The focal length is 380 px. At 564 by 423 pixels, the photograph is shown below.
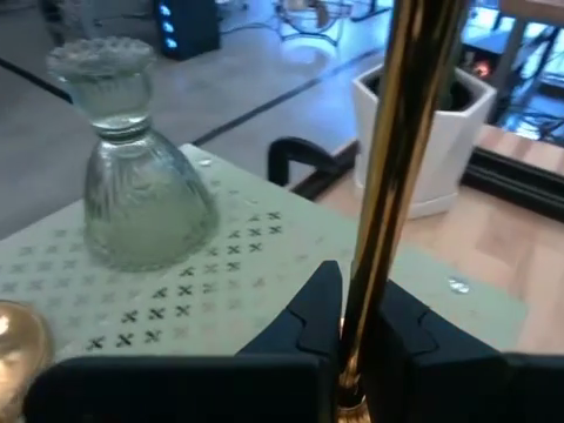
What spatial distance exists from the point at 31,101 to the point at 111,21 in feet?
3.731

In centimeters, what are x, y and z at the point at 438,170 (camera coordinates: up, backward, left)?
(4.3, -39.6, -16.9)

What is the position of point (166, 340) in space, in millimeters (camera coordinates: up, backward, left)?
(-55, -165, 49)

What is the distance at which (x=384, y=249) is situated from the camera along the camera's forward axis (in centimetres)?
6.4

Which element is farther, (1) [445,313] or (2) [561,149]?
(2) [561,149]

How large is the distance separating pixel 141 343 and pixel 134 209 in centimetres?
6.2

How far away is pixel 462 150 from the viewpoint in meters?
0.392

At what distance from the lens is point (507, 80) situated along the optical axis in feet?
5.199

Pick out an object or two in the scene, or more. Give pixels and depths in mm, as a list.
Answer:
- gold candle stick holder [396,176]: 55 mm

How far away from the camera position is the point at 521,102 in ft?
7.583

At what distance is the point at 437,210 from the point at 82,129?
2647 mm

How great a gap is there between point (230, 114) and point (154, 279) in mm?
2612

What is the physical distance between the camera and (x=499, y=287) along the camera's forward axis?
0.367 m

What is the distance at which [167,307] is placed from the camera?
0.178m

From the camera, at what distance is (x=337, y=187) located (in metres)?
0.504

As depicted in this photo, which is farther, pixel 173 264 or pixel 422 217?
pixel 422 217

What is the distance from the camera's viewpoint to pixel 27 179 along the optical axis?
216.4 cm

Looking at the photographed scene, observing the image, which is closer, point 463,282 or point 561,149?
point 463,282
